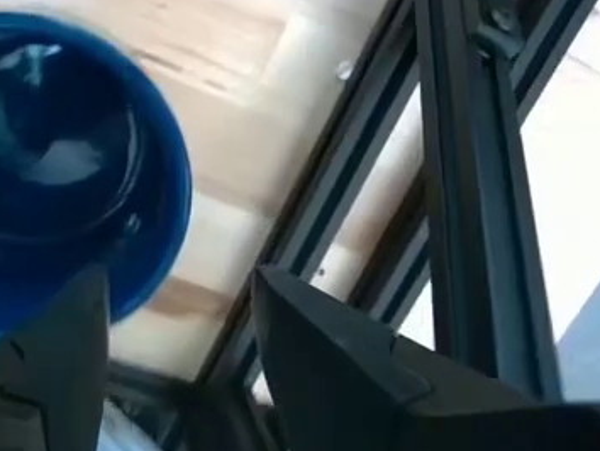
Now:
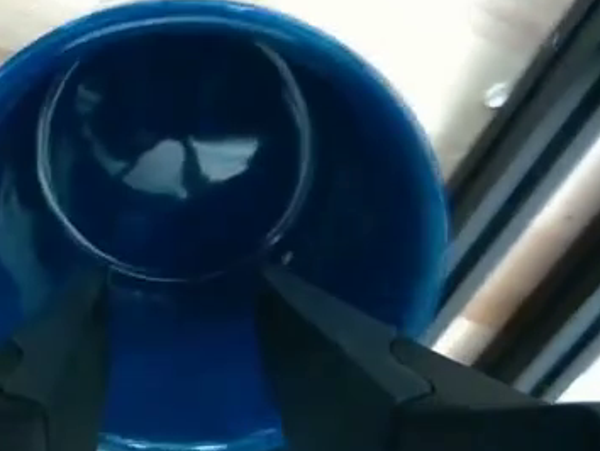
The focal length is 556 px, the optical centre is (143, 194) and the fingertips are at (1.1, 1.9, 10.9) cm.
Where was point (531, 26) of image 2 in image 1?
[362, 21]
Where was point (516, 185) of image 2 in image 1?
[356, 142]
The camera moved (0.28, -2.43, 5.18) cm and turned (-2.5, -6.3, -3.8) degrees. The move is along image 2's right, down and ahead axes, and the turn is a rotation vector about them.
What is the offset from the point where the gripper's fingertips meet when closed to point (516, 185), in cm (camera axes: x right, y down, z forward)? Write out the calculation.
In image 1: (356, 142)
Lens distortion: small
Corrected for the turn = (356, 142) rotated by (2.5, 6.3, 3.8) degrees = (435, 131)
Parallax in x = 435 - 516 = -81 px
Pixels from centre = 435 - 143 = 292 px
Depth = (focal length * move right - pixels from centre * move ahead) / parallax = (556 * 0.28 - 292 * 5.18) / (-81) = (155.68 - 1512.56) / (-81) = -1356.88 / (-81) = 16.8 cm
Right of the camera = (x - centre x) * depth / focal length = (516 - 143) * 16.8 / 556 = 11.3 cm
Down from the camera = (y - centre y) * depth / focal length = (185 - 194) * 16.8 / 556 = -0.3 cm
From the fingertips = (right, down, depth) - fingertips = (11.3, -0.3, 16.8) - (1.1, 1.9, 10.9) = (10.2, -2.2, 5.9) cm
Between the fingers? no
